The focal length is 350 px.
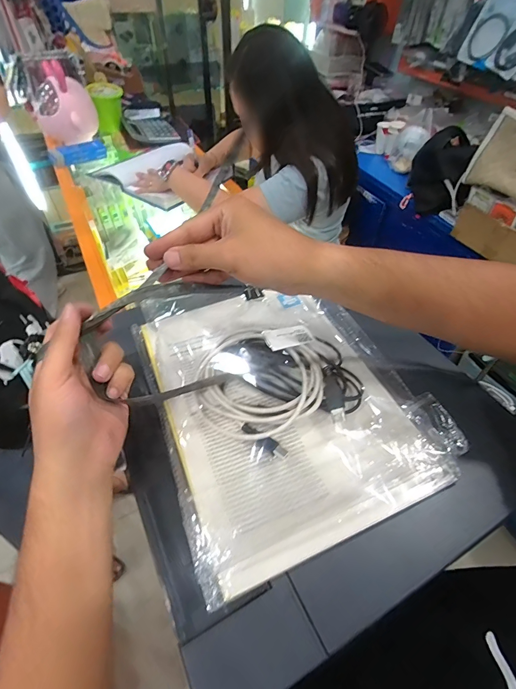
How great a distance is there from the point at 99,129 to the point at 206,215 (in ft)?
4.32

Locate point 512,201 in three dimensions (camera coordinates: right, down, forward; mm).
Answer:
(739, -413, 1029)

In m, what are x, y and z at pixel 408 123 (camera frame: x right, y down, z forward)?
(0.654, -0.956, 1.537)

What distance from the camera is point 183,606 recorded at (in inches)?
10.20

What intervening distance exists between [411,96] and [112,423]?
2.08 meters

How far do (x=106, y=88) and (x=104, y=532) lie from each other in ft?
4.97

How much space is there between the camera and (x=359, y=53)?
1.81 m

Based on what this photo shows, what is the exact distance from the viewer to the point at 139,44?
219.2cm

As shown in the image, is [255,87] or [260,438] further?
[255,87]

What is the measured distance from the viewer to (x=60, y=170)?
3.517 feet

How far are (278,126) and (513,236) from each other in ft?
2.57

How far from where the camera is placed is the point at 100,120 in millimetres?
1277

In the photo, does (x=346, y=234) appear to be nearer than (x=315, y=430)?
No

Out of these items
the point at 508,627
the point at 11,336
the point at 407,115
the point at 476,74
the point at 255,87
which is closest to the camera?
the point at 508,627

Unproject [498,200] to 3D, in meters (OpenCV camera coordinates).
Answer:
(0.719, -0.428, 1.059)

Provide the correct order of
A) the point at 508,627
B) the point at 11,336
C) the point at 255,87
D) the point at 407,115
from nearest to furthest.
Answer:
the point at 508,627 < the point at 11,336 < the point at 255,87 < the point at 407,115

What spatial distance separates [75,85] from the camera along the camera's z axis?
1.15 m

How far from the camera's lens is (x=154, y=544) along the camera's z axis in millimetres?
283

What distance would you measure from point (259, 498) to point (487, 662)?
188 mm

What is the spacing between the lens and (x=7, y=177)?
158.1 cm

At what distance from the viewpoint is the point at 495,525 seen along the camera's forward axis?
0.30 meters

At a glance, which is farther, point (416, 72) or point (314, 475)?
point (416, 72)

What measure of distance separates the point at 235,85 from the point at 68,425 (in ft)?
2.81
